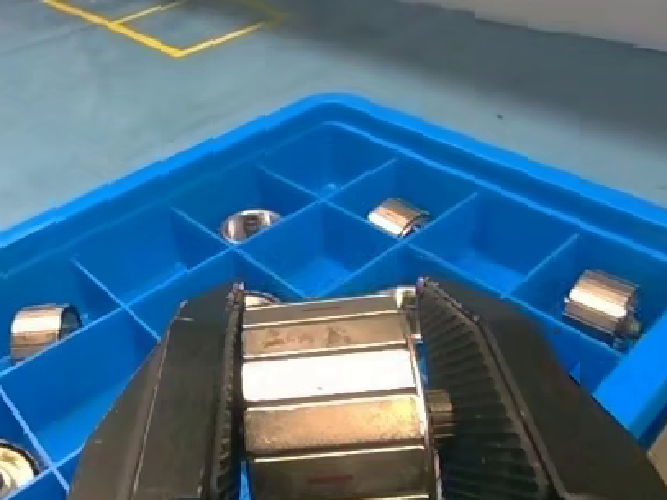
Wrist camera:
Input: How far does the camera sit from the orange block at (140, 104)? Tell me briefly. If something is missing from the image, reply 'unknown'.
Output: unknown
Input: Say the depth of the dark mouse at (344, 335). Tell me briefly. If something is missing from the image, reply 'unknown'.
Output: unknown
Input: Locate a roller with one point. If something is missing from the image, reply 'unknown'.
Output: (335, 431)
